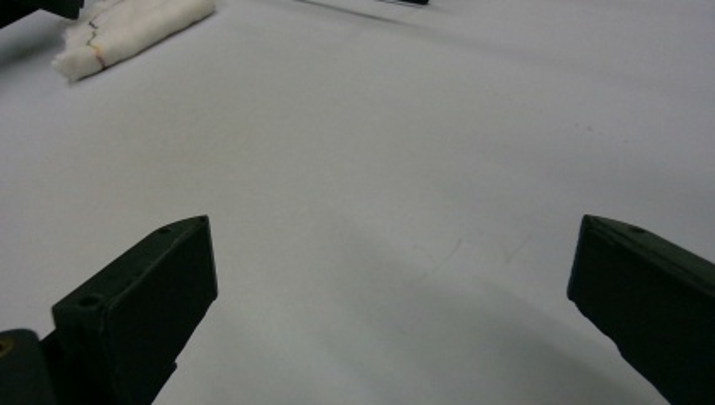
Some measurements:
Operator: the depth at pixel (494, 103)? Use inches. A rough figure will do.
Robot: 7in
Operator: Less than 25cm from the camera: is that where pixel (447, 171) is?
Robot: Yes
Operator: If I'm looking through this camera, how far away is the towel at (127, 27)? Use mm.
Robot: 323mm
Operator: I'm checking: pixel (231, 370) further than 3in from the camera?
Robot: Yes
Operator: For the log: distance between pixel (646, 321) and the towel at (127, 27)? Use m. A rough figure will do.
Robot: 0.40m
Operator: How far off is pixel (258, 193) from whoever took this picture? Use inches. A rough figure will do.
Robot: 7in
